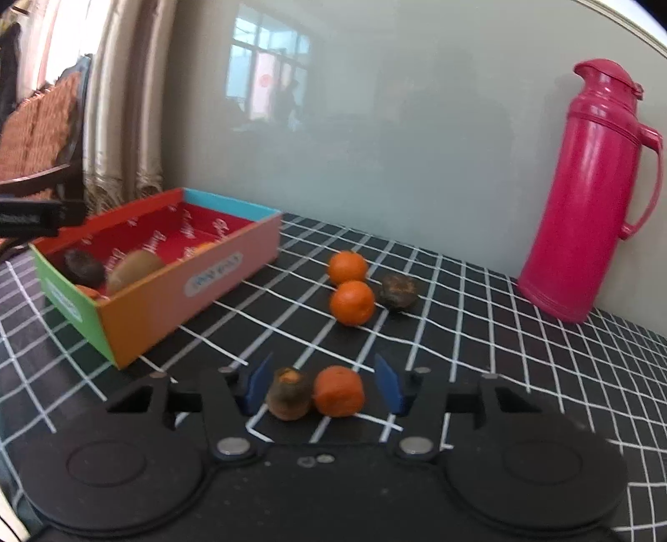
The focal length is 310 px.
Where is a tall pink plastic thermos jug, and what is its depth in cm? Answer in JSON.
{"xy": [582, 226], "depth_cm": 30.2}
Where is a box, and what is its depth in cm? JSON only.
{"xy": [219, 249], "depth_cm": 26.0}
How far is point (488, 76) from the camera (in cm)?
35.5
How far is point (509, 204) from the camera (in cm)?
42.6
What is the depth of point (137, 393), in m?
0.074
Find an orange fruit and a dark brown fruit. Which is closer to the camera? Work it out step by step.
Orange fruit: at (353, 302), depth ≈ 26.5 cm
Dark brown fruit: at (399, 292), depth ≈ 30.6 cm
Comparison: 26.5 < 30.6
Closer to the camera: orange fruit
